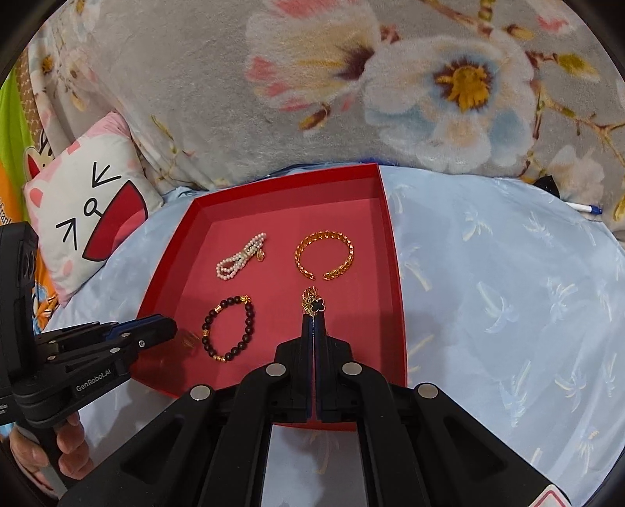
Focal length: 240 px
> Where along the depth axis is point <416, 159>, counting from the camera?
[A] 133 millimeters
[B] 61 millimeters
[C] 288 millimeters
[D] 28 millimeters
C
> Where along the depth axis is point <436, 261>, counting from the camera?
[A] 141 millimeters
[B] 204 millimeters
B
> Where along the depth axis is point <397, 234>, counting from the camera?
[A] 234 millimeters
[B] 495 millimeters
A
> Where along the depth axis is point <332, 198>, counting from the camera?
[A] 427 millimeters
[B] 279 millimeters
B
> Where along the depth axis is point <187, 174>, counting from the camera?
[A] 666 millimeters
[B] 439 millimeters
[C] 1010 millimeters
B
